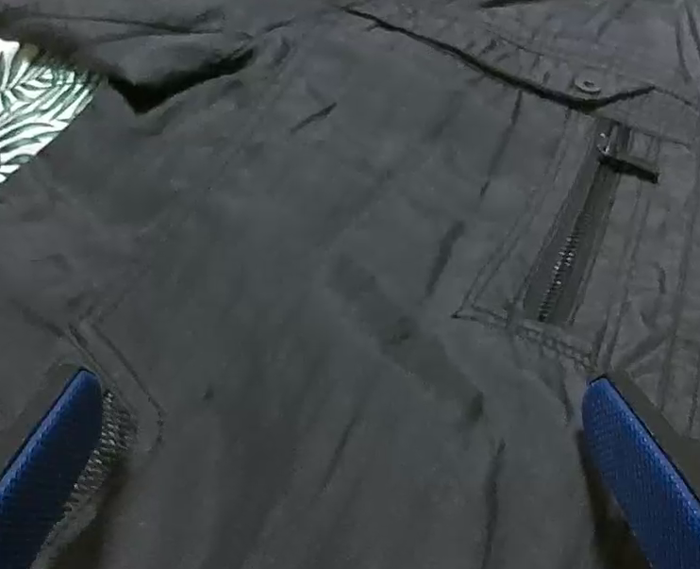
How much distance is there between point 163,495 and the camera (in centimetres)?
11.7

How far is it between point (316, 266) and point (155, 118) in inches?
4.29

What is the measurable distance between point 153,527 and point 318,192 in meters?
0.111

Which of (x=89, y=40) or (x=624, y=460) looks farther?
(x=89, y=40)

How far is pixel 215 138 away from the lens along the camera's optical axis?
20.1cm

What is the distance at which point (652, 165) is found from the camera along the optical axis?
19.1 cm

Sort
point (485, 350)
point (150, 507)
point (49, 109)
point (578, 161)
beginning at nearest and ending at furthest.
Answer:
point (150, 507), point (485, 350), point (578, 161), point (49, 109)

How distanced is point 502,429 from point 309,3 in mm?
211

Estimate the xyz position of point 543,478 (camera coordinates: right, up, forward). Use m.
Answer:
(0.040, -0.042, 0.112)

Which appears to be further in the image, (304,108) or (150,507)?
(304,108)

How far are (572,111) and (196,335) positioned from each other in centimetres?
16.6

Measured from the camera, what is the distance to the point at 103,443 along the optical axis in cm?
12.6

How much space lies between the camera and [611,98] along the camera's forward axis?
0.217 metres

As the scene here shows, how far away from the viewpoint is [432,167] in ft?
0.615

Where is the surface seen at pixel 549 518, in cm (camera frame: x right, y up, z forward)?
(4.0, -4.8, 10.6)

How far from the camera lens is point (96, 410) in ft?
0.353

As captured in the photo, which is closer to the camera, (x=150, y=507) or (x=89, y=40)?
(x=150, y=507)

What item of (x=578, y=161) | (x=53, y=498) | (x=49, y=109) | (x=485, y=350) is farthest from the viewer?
(x=49, y=109)

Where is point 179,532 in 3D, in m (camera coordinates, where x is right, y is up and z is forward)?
(-0.035, -0.053, 0.110)

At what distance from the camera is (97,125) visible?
0.723 ft

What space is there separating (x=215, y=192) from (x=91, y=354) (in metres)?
0.068

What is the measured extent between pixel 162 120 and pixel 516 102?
142mm

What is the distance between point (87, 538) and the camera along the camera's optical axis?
10.8 cm
